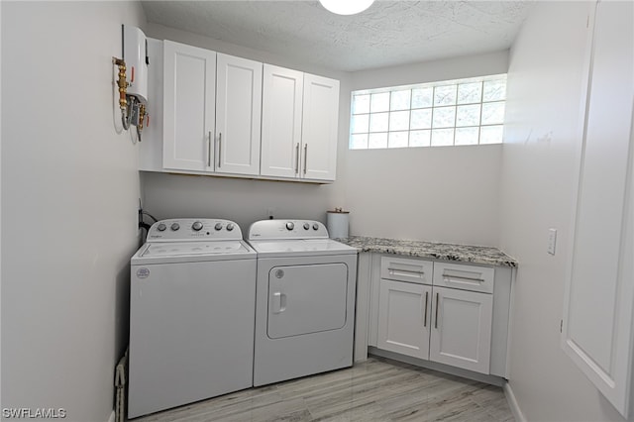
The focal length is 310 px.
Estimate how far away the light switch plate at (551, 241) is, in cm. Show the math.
Edge pixels: (552, 228), (551, 255)
Actual span ≈ 12.4 cm
Span in the image = √((552 - 551)² + (255 - 228)²) = 27 px
Depth = focal length × actual span / span in the image = 310 × 12.4 / 27 = 142.4 cm
